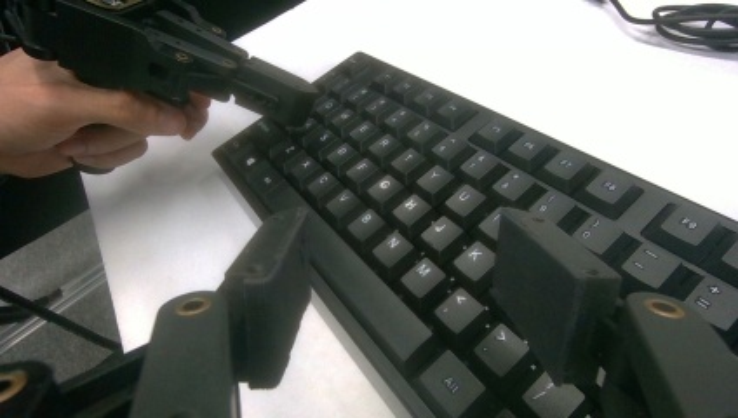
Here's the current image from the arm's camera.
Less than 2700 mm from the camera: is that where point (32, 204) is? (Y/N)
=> Y
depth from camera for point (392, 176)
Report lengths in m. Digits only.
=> 0.191
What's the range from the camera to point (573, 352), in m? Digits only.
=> 0.070
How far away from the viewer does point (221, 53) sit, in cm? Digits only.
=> 20.0
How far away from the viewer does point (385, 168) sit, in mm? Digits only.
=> 195
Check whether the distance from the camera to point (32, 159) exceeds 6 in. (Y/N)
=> Y
